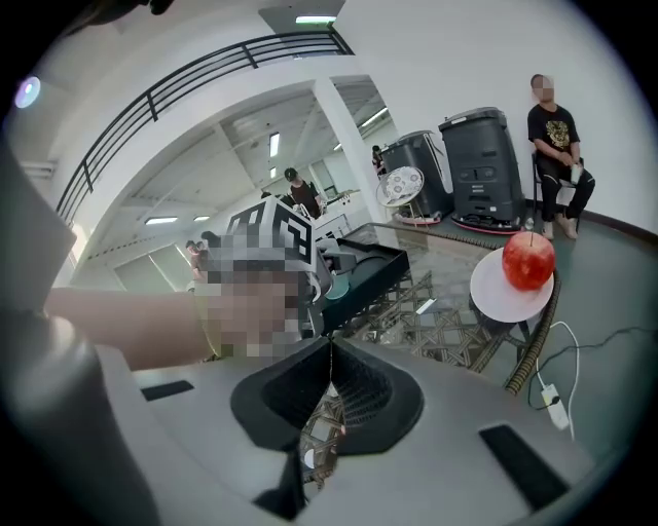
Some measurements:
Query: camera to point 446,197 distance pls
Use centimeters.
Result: 152.4 centimeters.
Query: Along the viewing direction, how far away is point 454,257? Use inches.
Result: 10.4 inches.
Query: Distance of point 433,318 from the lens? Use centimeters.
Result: 19.3 centimeters.
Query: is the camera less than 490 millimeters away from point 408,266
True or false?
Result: True.
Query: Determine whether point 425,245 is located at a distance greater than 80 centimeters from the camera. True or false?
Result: False.
